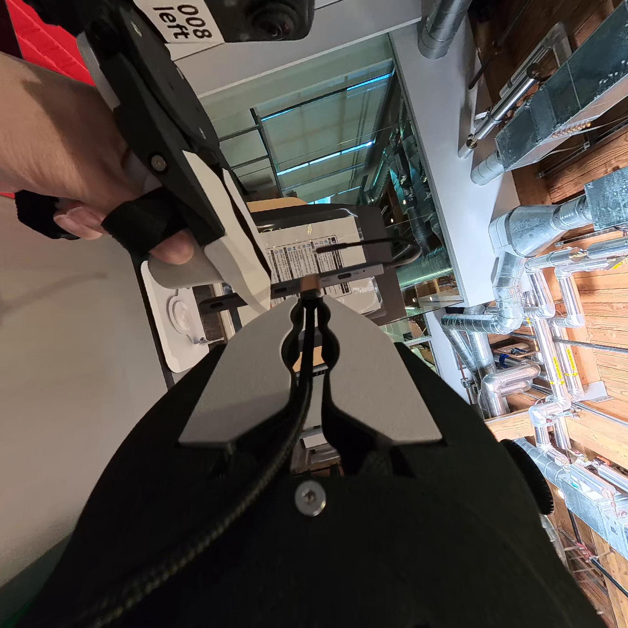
[request] What depth would a depth sensor at the camera report for the plug near (310, 282)?
[reply] 0.5 ft
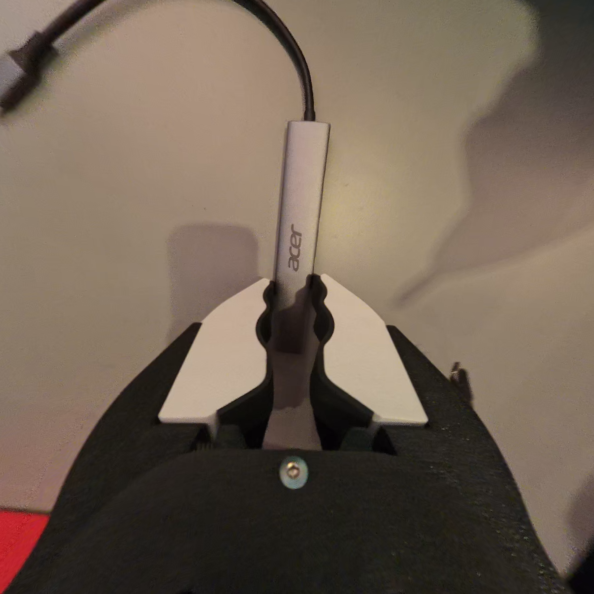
[request] What depth would a depth sensor at the camera report for the slim silver hub near (302, 192)?
[reply] 0.4 ft
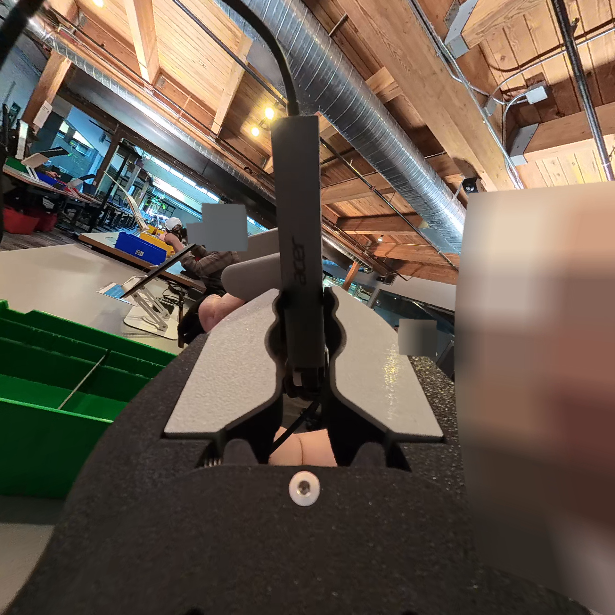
[request] What depth would a depth sensor at the camera report for the green bin near (50, 382)?
[reply] 1.3 ft
